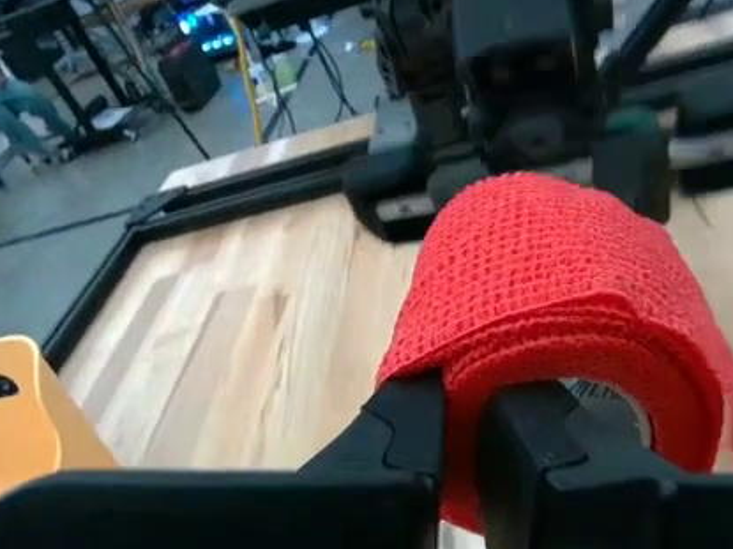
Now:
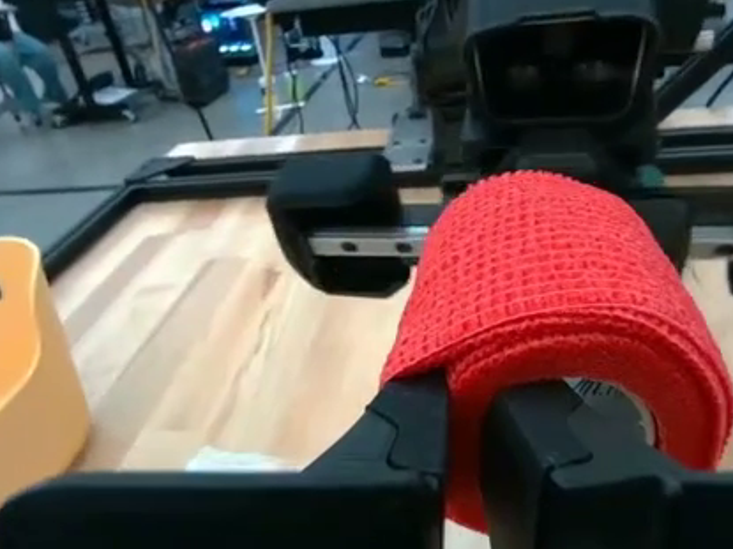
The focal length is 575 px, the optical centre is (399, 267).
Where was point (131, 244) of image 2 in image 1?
[142, 291]
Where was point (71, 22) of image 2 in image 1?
[54, 53]
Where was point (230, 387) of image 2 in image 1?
[257, 428]
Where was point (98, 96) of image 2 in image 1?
[96, 122]
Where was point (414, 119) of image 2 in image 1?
[394, 100]
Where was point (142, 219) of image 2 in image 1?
[148, 262]
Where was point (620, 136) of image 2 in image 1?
moved
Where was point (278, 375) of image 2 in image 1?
[300, 407]
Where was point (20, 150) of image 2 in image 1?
[38, 191]
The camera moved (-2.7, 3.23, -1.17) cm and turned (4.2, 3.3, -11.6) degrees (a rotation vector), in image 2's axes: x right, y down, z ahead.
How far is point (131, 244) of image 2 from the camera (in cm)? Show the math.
In image 1: (142, 291)
Lens distortion: small
Corrected for the turn = (142, 291) rotated by (-4.2, -3.3, 11.6) degrees = (97, 277)
Parallax in x = 97 - 131 = -34 px
Pixels from centre = 97 - 399 = -302 px
Depth = (focal length · move right - pixels from centre · move ahead) / parallax = (575 · (-2.7) - (-302) · (-1.17)) / (-34) = (-1552.5 - 353.34) / (-34) = -1905.84 / (-34) = 56.1 cm
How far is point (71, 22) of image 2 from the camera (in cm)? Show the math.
In image 1: (54, 53)
Lens distortion: small
Corrected for the turn = (54, 53) rotated by (-4.2, -3.3, 11.6) degrees = (65, 25)
Parallax in x = 65 - 71 = -6 px, too small to triangulate
Depth by eye ≈ 368.1 cm
